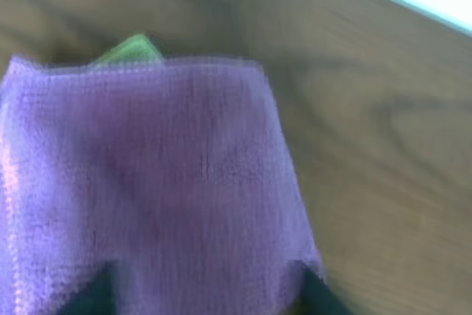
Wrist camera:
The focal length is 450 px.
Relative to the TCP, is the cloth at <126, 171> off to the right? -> No.
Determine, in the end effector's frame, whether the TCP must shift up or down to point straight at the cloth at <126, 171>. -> Down.
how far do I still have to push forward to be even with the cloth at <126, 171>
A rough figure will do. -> Roughly 9 centimetres.
